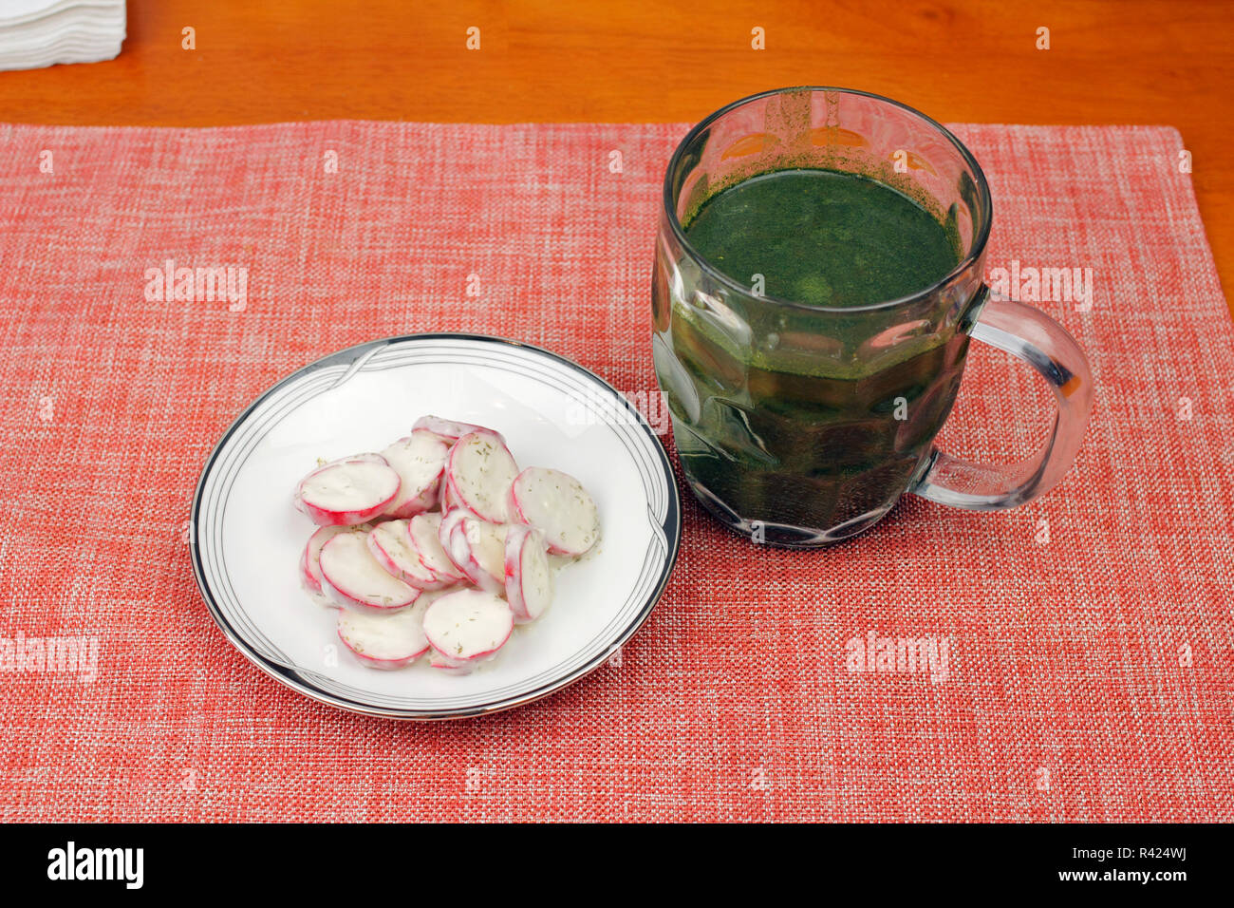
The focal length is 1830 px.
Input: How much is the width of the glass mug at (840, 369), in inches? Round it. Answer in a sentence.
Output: Measured across, the glass mug at (840, 369) comes to 5 inches.
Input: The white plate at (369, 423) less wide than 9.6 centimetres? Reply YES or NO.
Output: NO
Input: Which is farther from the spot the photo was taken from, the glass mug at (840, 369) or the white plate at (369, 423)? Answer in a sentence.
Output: Between the glass mug at (840, 369) and the white plate at (369, 423), the greater distance from the camera belongs to the white plate.
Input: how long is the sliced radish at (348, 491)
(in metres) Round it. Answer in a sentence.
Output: Based on the photo, the length of the sliced radish at (348, 491) is estimated at 0.03 metres.
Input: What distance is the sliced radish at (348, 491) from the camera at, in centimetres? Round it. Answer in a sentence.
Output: The sliced radish at (348, 491) appears at a camera distance of 57 centimetres.
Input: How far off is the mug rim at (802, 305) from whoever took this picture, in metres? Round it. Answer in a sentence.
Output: The mug rim at (802, 305) lies at roughly 0.52 metres from the camera.
